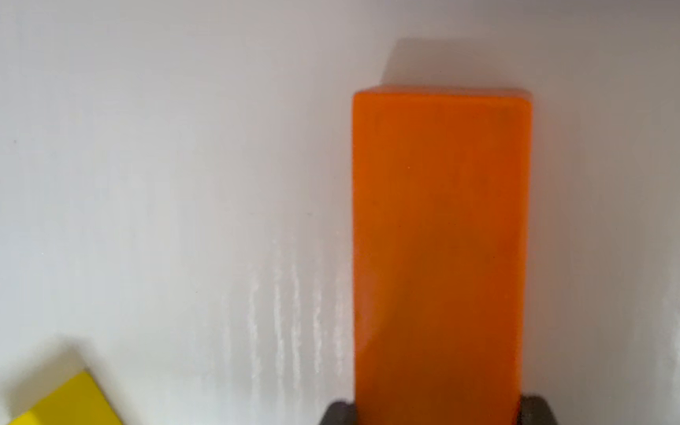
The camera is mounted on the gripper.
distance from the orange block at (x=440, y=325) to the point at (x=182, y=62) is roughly 6.7 cm
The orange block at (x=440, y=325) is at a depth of 8.5 cm.
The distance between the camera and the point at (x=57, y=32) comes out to 11.4 cm.
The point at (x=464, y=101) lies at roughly 7.6 cm from the camera.
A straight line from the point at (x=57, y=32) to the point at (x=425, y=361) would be 9.5 cm long.
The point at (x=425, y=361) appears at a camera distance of 8.7 cm.
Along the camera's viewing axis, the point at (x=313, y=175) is 10.3 cm out.
